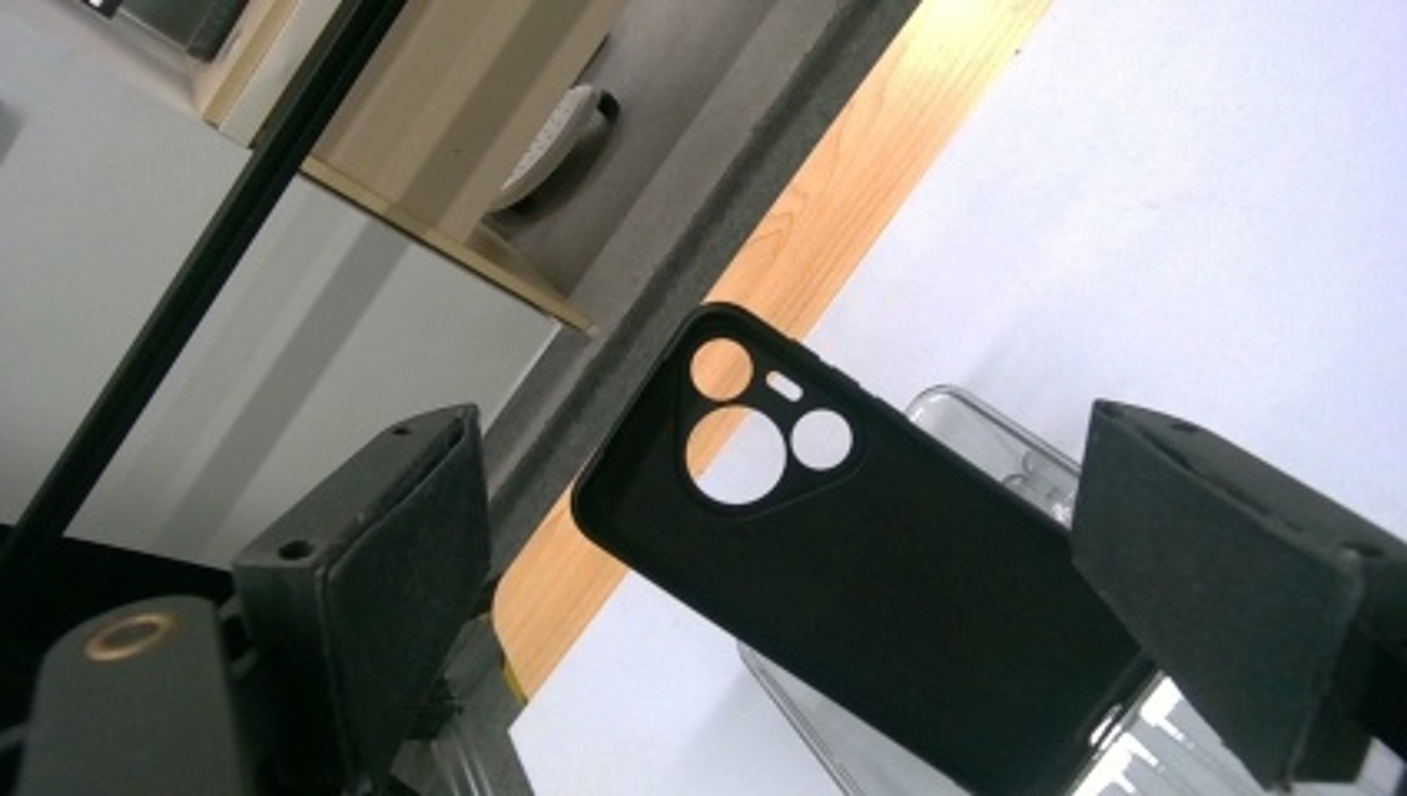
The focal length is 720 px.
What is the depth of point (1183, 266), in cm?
24.6
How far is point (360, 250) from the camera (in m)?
1.169
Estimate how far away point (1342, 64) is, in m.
0.238
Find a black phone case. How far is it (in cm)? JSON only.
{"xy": [887, 575], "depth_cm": 20.8}
